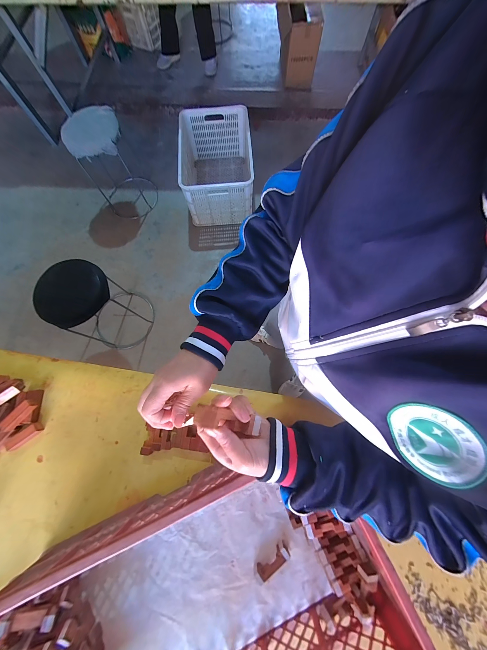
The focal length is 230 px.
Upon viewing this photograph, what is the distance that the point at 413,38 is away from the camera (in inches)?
5.83

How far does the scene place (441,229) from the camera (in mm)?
152

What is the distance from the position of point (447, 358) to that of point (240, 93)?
2502 mm

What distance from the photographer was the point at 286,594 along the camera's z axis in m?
0.457

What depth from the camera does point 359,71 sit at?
1698mm

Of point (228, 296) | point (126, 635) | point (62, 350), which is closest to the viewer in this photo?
point (228, 296)

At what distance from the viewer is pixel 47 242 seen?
4.869ft

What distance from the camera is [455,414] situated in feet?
0.534

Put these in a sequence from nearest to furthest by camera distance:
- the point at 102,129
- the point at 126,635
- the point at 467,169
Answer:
the point at 467,169 → the point at 126,635 → the point at 102,129

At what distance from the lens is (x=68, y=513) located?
1.677 feet

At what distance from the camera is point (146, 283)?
140.1 cm

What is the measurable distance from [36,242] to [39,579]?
5.930 feet

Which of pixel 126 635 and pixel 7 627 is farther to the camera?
pixel 126 635

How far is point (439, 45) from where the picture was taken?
0.127 meters

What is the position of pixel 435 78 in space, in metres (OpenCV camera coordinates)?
(0.109, -0.140, 0.130)

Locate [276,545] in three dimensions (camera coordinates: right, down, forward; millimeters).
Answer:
(69, 455, 472)

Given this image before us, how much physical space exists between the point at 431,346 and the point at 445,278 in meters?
0.052

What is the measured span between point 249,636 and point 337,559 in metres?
0.234

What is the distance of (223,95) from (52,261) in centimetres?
172.6

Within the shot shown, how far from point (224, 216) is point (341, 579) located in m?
1.604

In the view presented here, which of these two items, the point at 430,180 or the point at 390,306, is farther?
the point at 390,306

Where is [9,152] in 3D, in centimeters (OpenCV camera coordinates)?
(-148.5, -109.2, 145.1)

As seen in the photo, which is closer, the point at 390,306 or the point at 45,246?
the point at 390,306
